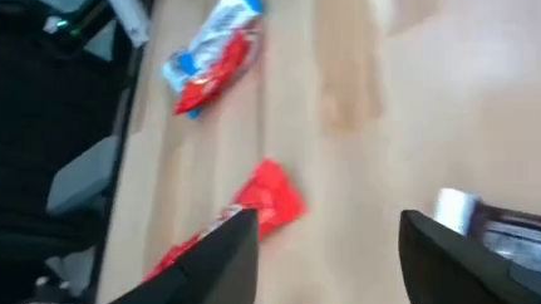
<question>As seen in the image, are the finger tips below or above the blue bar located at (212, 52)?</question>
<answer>In the image, the finger tips are below the blue bar located at (212, 52).</answer>
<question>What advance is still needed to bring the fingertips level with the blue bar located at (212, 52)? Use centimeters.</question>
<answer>Looks like 24.0 centimeters.</answer>
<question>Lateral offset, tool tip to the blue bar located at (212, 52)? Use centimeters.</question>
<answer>For the blue bar located at (212, 52): 8.1 centimeters left.</answer>
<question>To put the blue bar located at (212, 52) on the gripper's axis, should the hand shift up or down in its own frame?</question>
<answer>In the tool frame, pointing straight at the blue bar located at (212, 52) requires the gripper to move up.</answer>
